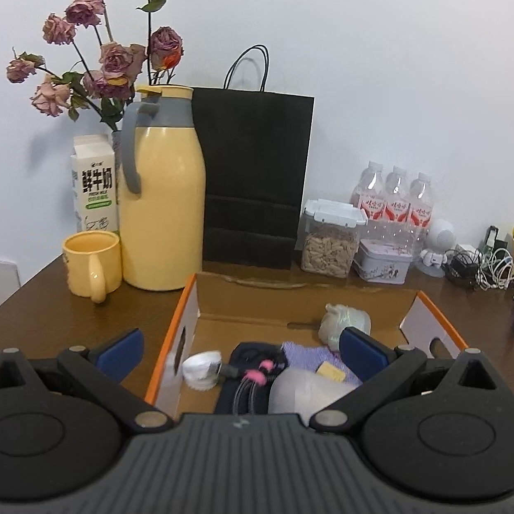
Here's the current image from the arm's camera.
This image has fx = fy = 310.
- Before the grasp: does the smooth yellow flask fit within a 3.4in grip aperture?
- No
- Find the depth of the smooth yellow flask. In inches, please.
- 16.2in
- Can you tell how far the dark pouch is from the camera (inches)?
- 12.4in
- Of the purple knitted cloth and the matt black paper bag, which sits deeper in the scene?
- The matt black paper bag
